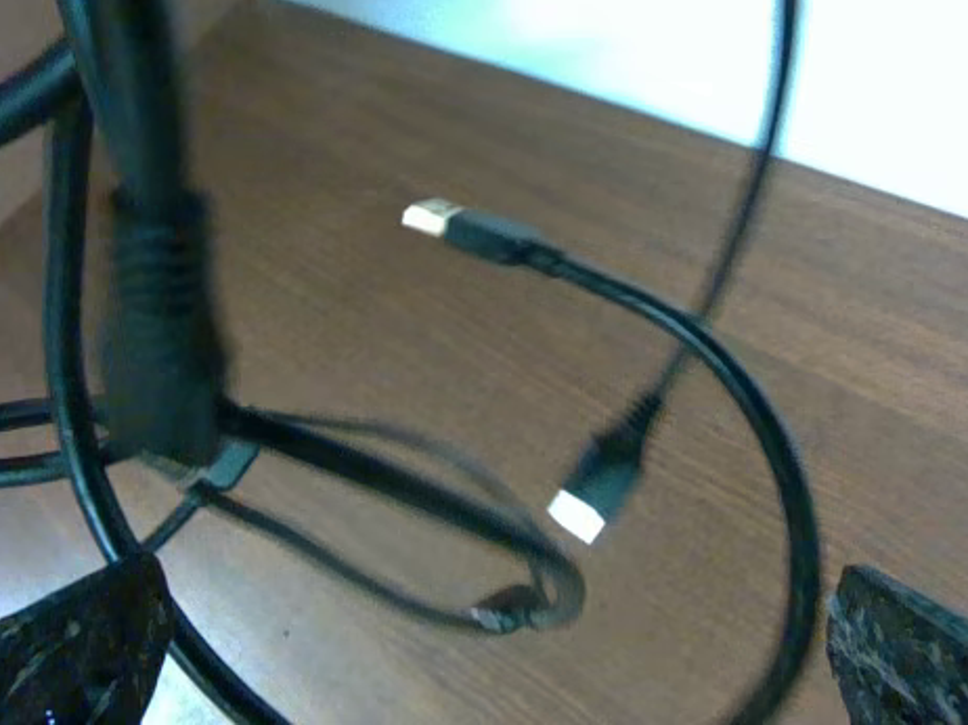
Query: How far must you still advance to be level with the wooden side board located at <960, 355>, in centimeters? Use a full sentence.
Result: For the fingertips to be even with the wooden side board located at <960, 355>, the arm must advance 29 cm.
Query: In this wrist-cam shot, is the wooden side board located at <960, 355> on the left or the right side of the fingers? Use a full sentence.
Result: In the photo, the wooden side board located at <960, 355> is found to the right of the gripper.
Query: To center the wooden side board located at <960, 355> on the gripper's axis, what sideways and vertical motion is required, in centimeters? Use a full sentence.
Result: The alignment correction needed for the wooden side board located at <960, 355> in the end effector's frame is 27 cm right and 10 cm down.
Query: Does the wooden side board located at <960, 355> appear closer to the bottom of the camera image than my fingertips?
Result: No.
